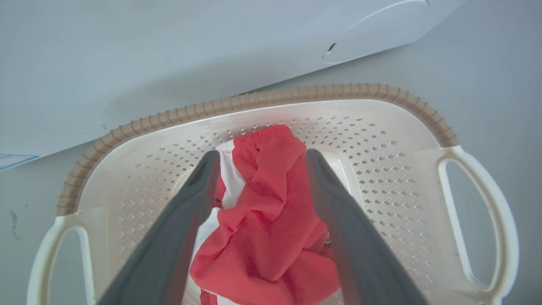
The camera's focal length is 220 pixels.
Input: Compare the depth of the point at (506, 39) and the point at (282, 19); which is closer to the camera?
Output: the point at (282, 19)
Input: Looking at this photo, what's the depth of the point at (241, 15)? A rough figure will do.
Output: 15 cm
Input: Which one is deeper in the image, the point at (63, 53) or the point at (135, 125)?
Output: the point at (135, 125)
